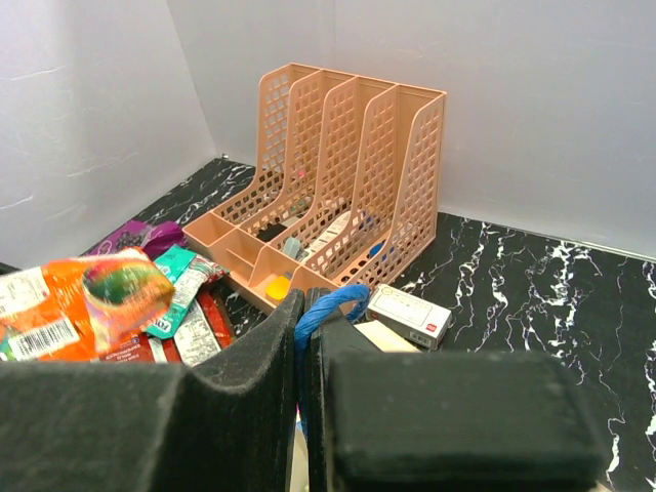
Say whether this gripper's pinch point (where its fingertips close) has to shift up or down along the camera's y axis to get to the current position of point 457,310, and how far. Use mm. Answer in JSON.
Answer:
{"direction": "down", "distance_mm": 76}

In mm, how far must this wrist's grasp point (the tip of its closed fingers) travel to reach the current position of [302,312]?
17

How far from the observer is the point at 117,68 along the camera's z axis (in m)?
0.82

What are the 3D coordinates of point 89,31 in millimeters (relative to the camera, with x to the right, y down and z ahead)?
(-455, -416, 758)

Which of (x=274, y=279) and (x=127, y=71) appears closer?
(x=274, y=279)

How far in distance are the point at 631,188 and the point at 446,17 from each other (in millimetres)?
394

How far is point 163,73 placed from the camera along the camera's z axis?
35.76 inches

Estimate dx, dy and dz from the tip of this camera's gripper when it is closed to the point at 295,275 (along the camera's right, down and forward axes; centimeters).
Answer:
(-4.1, 2.1, 45.2)

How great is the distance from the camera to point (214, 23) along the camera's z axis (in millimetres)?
848

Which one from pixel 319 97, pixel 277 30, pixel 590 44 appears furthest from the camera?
pixel 277 30

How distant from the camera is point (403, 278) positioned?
0.69m

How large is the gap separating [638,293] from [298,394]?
2.253 feet

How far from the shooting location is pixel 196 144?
104.3 centimetres

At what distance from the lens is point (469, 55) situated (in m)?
0.64

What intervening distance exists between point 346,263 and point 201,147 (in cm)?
59.4

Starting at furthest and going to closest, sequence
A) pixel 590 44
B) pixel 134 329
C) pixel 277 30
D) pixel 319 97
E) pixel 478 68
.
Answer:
pixel 277 30, pixel 319 97, pixel 478 68, pixel 590 44, pixel 134 329

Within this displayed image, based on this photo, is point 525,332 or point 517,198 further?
point 517,198

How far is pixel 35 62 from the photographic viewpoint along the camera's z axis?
2.294 ft

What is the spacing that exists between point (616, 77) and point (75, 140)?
0.93 meters

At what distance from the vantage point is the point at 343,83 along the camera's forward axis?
0.64 meters

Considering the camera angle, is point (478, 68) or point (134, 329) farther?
point (478, 68)

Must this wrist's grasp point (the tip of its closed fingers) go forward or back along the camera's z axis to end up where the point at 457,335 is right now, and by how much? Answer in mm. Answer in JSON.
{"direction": "forward", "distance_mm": 439}

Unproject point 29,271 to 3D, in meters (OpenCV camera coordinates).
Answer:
(-0.220, 0.016, 0.293)

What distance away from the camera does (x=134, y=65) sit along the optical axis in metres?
0.85

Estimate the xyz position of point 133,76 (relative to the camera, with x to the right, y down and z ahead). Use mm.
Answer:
(-417, -371, 854)

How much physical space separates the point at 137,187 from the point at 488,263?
780 mm

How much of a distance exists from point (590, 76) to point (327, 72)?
1.310 ft
